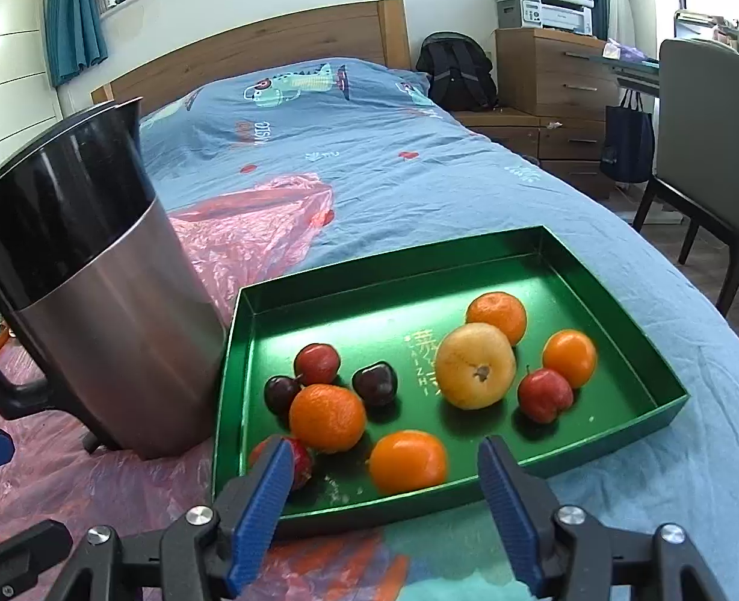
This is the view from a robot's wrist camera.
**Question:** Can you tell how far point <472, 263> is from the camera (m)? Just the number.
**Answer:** 0.347

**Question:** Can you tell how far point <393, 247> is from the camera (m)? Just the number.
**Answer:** 0.395

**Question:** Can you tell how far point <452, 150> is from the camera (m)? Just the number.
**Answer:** 0.700

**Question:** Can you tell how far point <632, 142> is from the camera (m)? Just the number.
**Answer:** 1.157

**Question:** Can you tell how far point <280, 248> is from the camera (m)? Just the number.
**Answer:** 0.401

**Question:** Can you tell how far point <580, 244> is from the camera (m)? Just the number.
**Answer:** 0.351

